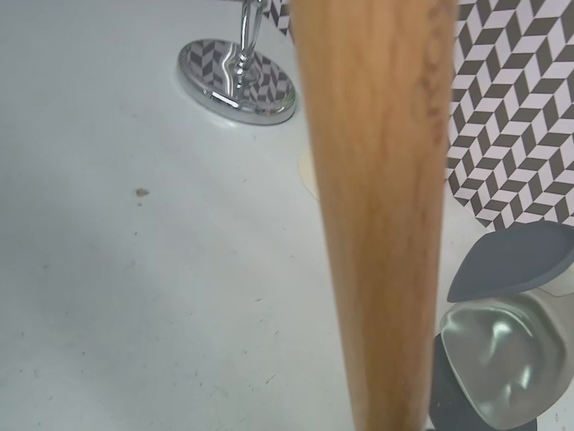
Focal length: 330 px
Please report the distance between the lens and the point at (x=164, y=29). Answer in cm. Tell me briefly.
Around 56.4cm.
Order the point at (x=50, y=237) and the point at (x=474, y=176) by distance to the camera: which is closest? Tell me briefly.
Going with the point at (x=50, y=237).
what depth is the point at (x=532, y=178) at
Answer in cm. Tell me briefly.
I'd estimate 40.1cm.
In this picture, how far from the camera is the point at (x=143, y=164) in cm? Tell me briefly.
38.4cm from the camera.
I want to know how far the point at (x=240, y=189) is from the camera. Answer in cm. Tell me briefly.
Roughly 39.9cm from the viewpoint.
Find out if the point at (x=26, y=251) is farther than 10cm from the camera
Yes
Checking: how far is the point at (x=26, y=251) from the point at (x=240, y=189) in cm? Tell me briefly.
Just about 18.3cm.
